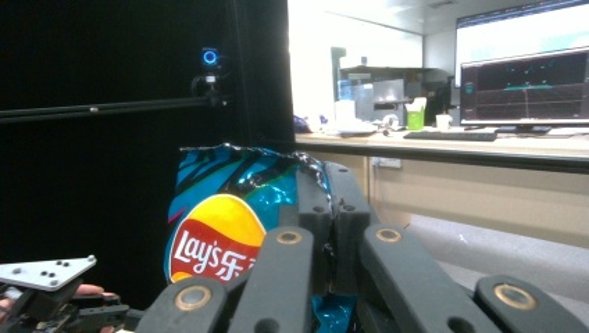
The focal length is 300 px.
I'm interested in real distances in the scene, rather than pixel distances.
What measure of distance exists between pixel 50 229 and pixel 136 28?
85.1 centimetres

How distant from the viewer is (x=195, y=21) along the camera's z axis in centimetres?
137.6

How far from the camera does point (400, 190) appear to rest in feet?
5.472

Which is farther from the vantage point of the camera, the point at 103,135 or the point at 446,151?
the point at 103,135

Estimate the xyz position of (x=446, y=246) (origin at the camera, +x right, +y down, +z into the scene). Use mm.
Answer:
(967, 504, 1909)

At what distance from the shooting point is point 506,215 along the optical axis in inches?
53.82

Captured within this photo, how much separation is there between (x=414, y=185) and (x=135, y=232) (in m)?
1.380

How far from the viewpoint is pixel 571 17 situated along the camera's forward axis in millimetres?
2164

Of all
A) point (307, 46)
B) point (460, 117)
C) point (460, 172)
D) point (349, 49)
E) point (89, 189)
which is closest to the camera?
point (89, 189)

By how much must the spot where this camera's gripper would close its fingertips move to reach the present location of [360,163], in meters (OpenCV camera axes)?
(0.378, -0.030, 1.659)

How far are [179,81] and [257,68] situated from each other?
1.225 ft

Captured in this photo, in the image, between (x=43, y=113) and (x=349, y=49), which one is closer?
(x=43, y=113)

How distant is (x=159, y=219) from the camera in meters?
1.376

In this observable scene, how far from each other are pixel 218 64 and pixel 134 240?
0.889 meters

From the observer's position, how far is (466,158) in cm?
100.7

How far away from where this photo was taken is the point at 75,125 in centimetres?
112.0

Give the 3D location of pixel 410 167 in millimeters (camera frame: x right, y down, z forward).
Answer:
(613, 0, 1593)

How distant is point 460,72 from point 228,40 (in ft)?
4.147

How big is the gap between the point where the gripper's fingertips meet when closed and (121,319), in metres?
0.352

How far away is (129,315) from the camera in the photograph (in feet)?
1.137

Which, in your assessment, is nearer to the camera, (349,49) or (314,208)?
(314,208)

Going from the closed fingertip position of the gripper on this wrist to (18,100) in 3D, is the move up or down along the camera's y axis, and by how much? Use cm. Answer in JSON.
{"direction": "up", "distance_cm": 23.1}

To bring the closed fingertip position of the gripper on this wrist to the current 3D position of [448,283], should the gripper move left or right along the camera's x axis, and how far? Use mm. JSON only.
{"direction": "right", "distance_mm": 20}

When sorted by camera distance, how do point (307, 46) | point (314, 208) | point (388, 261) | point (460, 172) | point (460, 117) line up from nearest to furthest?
point (388, 261)
point (314, 208)
point (460, 172)
point (460, 117)
point (307, 46)

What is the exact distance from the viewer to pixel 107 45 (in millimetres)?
1169

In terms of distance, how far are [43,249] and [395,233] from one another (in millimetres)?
1435

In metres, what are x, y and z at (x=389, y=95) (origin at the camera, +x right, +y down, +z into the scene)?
(1.208, -0.915, 3.824)
